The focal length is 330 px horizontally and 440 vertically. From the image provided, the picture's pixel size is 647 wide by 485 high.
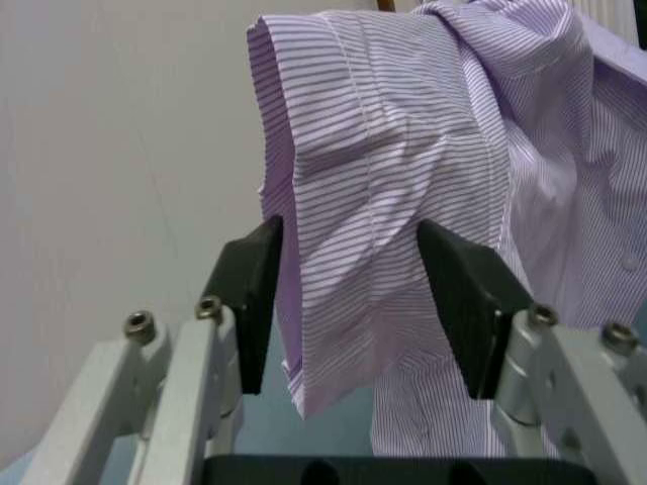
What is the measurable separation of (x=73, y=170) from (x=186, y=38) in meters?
0.28

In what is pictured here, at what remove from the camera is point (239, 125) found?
2.318 ft

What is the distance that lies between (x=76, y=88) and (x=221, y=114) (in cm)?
24.7

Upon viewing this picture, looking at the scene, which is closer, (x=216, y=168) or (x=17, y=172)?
(x=17, y=172)

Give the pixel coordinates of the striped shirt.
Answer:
[405,153]

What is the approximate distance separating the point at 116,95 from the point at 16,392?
0.36 m

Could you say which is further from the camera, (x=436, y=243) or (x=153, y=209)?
(x=153, y=209)

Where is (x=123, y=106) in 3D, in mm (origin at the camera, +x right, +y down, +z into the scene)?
(-331, -174, 551)

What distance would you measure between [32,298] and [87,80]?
0.26 meters

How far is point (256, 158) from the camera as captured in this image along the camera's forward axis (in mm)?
730

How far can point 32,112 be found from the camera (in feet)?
1.53

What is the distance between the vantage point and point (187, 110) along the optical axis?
62.8cm

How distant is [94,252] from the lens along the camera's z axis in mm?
509

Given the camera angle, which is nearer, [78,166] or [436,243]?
[436,243]

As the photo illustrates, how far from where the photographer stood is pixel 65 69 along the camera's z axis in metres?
0.49

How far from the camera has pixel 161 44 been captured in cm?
59.8

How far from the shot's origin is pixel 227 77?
69.1 centimetres

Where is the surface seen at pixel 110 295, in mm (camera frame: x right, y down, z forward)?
(-334, 61, 521)
